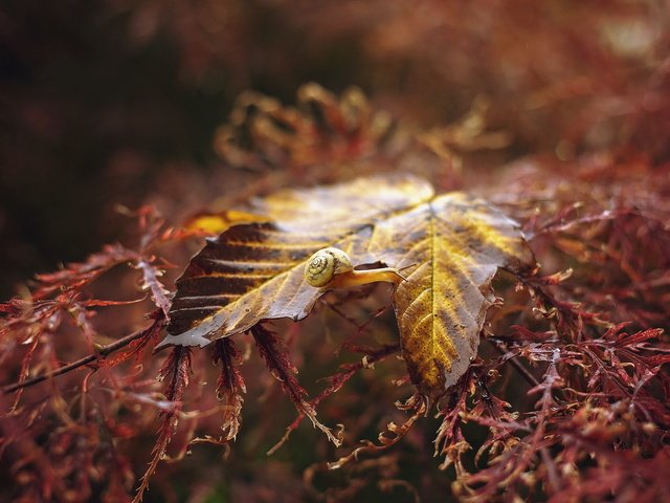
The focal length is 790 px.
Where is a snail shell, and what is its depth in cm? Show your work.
Pixel: (327, 266)
Endpoints: (305, 277), (348, 255)
Size in the image = sqrt((348 - 305)**2 + (277 - 255)**2) = 48 px
Actual size ~ 1.4 cm
Depth = focal length * actual size / size in the image = 790 * 1.4 / 48 = 23.0 cm
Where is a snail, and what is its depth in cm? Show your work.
Pixel: (343, 271)
Endpoints: (305, 266), (404, 278)
Size in the image = sqrt((404 - 305)**2 + (278 - 266)**2) = 100 px
Actual size ~ 2.9 cm
Depth = focal length * actual size / size in the image = 790 * 2.9 / 100 = 22.9 cm
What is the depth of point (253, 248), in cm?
25.1
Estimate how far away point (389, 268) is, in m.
0.24
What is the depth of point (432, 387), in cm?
21.7
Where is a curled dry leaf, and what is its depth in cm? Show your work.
Pixel: (369, 235)
Endpoints: (177, 282), (532, 260)
Size in the image = sqrt((532 - 177)**2 + (282 - 260)**2) = 356 px
Actual size ~ 11.0 cm
Depth = focal length * actual size / size in the image = 790 * 11.0 / 356 = 24.4 cm
